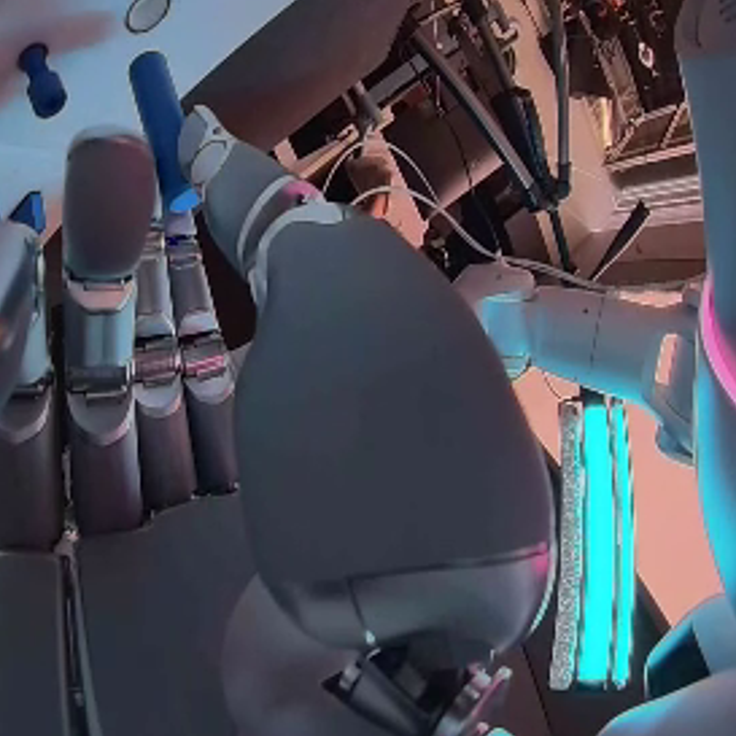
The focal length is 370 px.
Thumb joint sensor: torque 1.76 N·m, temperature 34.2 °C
Find out if the spot at x=33, y=93 is farther than 3 cm from the camera
Return a boolean.
True

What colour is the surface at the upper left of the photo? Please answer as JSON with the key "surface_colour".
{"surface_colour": "white"}

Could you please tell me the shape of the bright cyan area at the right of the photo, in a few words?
Long, straight strips

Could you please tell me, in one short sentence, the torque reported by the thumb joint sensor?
The thumb joint torque is 1.76 N·m.

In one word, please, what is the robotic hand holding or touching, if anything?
Peg

